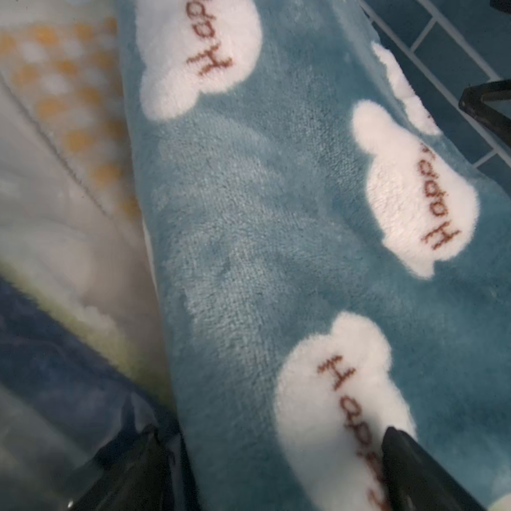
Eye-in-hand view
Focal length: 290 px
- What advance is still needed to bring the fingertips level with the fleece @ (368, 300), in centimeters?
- 3.3 centimeters
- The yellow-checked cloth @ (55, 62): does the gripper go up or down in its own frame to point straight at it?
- Up
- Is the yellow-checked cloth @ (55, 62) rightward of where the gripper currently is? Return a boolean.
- False
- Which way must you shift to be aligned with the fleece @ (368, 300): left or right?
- Right
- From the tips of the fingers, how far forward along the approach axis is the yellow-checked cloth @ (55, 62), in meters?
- 0.137 meters
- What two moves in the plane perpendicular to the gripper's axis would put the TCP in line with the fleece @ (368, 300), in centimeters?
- Right by 3.7 centimeters and up by 2.7 centimeters
